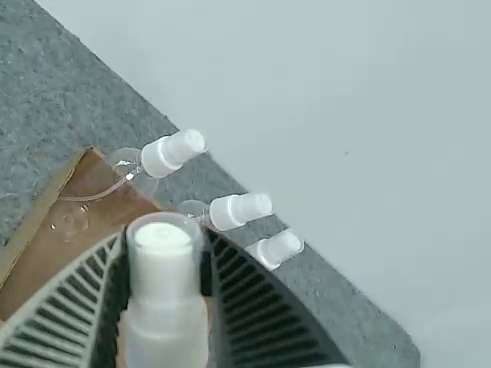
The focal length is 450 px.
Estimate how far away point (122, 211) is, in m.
0.376
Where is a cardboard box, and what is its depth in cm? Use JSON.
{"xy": [26, 264], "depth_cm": 31.9}
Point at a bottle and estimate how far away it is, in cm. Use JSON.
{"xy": [228, 212], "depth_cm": 30.9}
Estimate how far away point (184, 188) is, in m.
0.503
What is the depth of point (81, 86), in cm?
44.8
